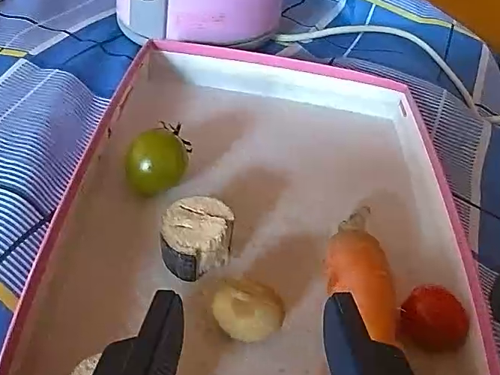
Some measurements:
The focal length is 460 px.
Am I right that the green tomato at <157, 158> is wider than 10 mm? Write 1 for yes and 0 for no. 1
Give me the range from the camera to the green tomato at <157, 158>. ~219 mm
In terms of depth, which comes first from the camera: the pink-rimmed tray at <294, 142> or the carrot at <357, 263>? The carrot
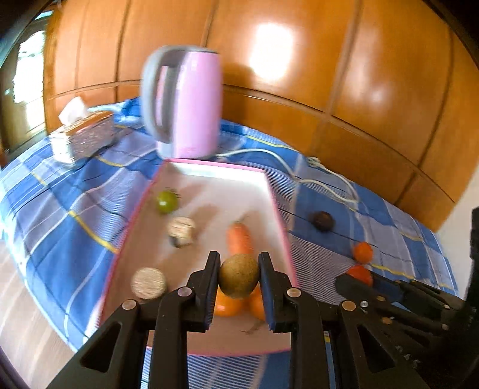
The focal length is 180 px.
Give me the range from the camera to the pink tray at <218, 195>. ~301 mm
In terms of depth, which comes first from the camera: the green tomato at <167, 199> or the yellow-brown round fruit at <238, 277>? The yellow-brown round fruit
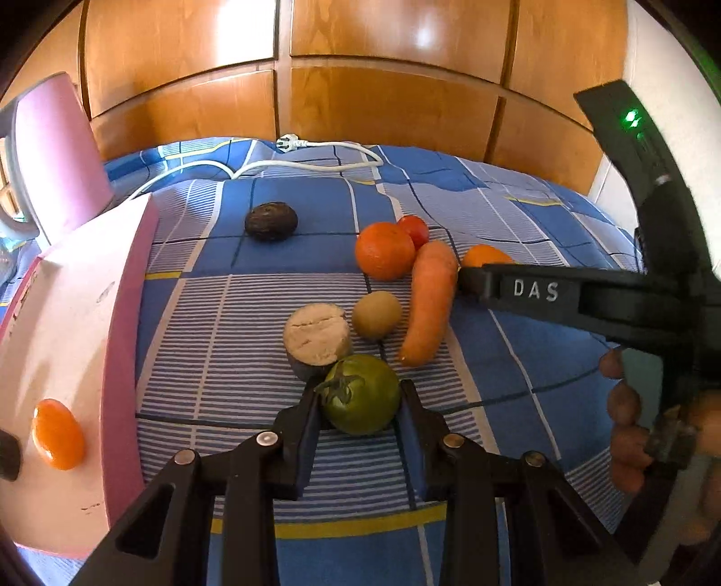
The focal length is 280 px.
Give me the range from the camera to the dark round fruit at <274, 220>. ~198 mm
In terms of depth, which comes first from the camera: the yellow-green fruit at <379, 312> or the orange fruit at <384, 247>? The yellow-green fruit
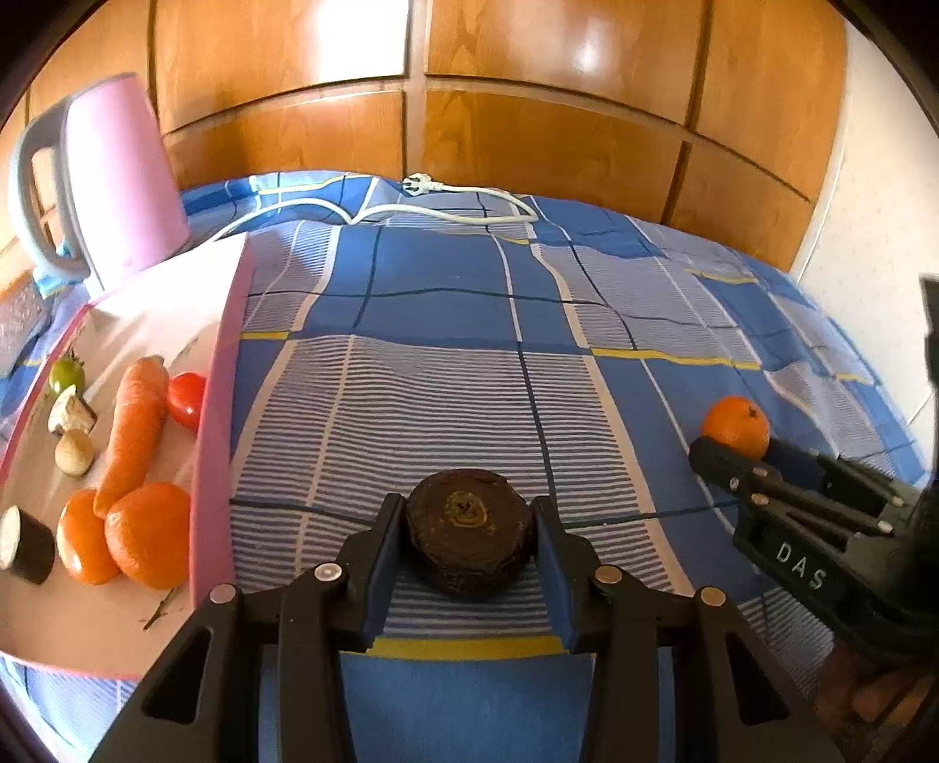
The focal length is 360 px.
Give me the range from the camera to the dark wrinkled fruit at <470, 526>. ~101 mm
